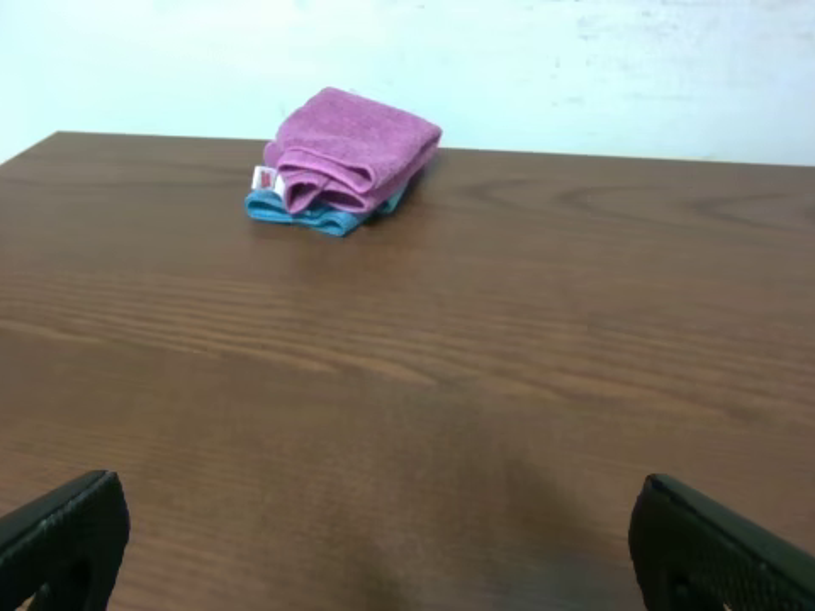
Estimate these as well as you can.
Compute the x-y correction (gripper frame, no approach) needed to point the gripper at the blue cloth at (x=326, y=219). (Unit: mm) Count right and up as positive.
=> -40, -66
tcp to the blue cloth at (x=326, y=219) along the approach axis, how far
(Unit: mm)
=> 376
